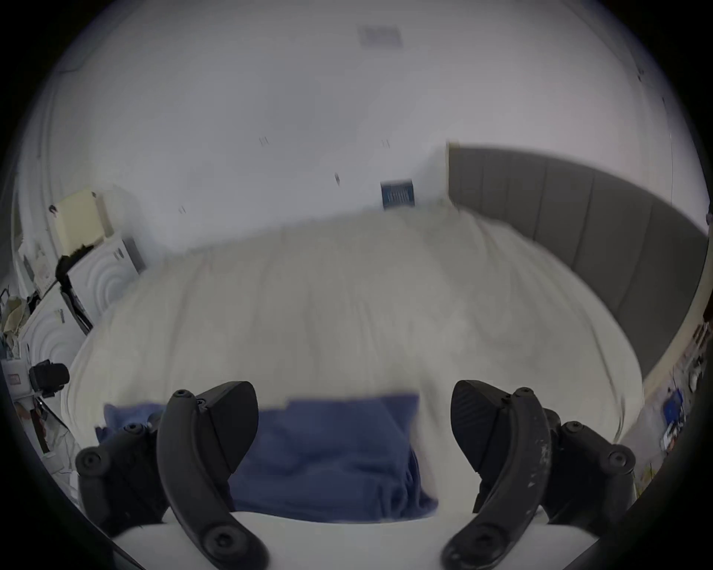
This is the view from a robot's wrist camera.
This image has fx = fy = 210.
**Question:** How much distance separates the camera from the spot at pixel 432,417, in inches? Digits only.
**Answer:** 9.2

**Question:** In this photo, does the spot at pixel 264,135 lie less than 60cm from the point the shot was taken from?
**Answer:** No

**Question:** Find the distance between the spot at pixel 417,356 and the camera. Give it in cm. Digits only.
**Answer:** 31.7

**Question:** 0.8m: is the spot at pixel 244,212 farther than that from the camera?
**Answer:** Yes

